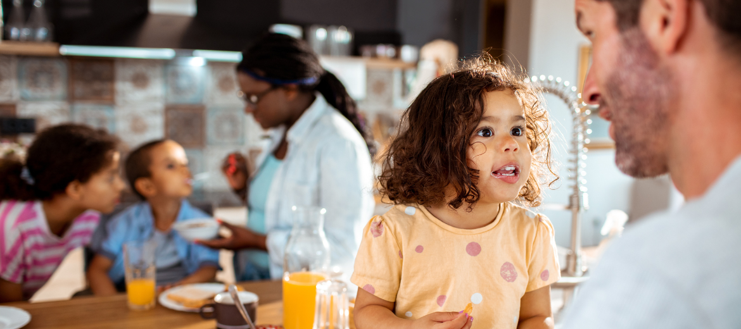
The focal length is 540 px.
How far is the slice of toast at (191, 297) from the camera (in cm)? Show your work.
Endpoints: (167, 294), (213, 299)
Actual size ≈ 9.8 cm
Size in the image = sqrt((213 - 167)^2 + (299 - 294)^2) = 46 px
Depth = focal length * actual size / size in the image = 540 * 9.8 / 46 = 115.0 cm
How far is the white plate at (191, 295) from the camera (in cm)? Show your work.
Endpoints: (159, 294), (223, 290)
Actual size ≈ 14.1 cm
Size in the image = sqrt((223 - 159)^2 + (294 - 290)^2) = 64 px
Depth = focal length * actual size / size in the image = 540 * 14.1 / 64 = 119.0 cm
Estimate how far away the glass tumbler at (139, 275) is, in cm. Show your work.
Endpoints: (138, 243), (143, 310)
Actual size ≈ 14.4 cm
Size in the image = sqrt((143 - 138)^2 + (310 - 243)^2) = 67 px
Depth = focal length * actual size / size in the image = 540 * 14.4 / 67 = 116.1 cm
